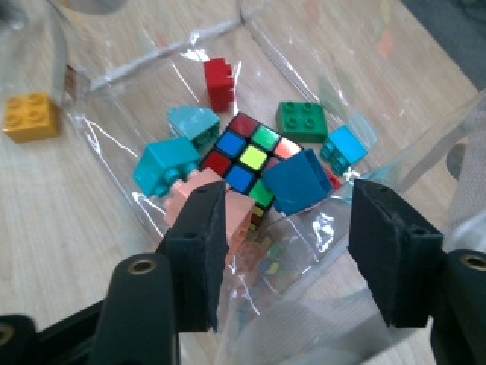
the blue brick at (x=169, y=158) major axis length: 42 millimeters
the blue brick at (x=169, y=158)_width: 26 millimeters
